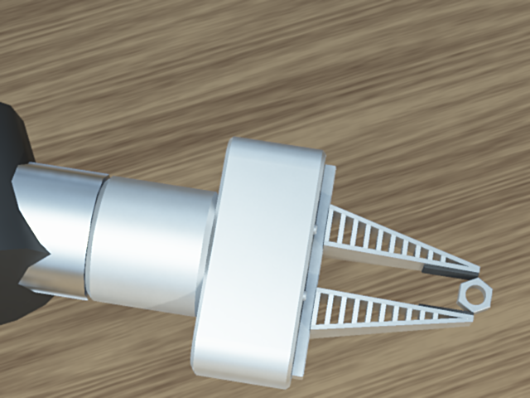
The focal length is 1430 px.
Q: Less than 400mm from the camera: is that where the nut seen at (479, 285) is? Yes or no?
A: No
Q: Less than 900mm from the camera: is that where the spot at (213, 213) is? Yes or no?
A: Yes
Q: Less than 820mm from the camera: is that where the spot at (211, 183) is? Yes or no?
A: No
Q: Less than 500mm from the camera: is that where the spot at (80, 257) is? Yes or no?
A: No
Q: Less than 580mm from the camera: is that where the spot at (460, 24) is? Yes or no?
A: No
